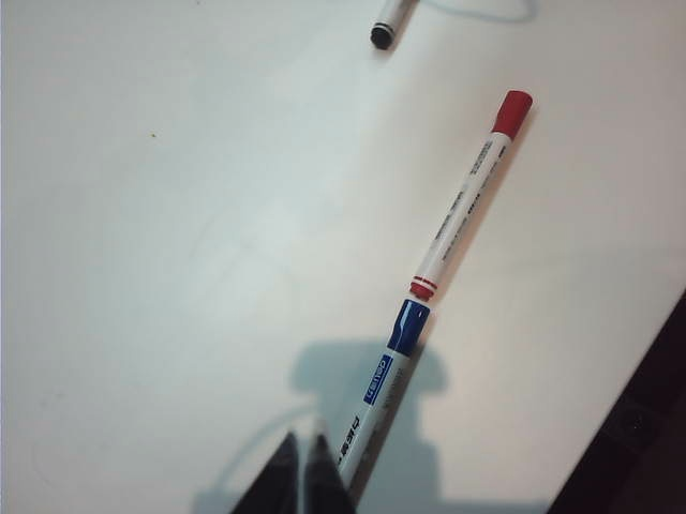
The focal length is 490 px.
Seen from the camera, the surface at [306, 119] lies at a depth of 345 millimeters.
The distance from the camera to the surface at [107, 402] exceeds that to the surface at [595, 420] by 55 millimeters.
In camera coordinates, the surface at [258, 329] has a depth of 310 millimeters.
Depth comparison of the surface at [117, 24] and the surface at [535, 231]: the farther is the surface at [117, 24].
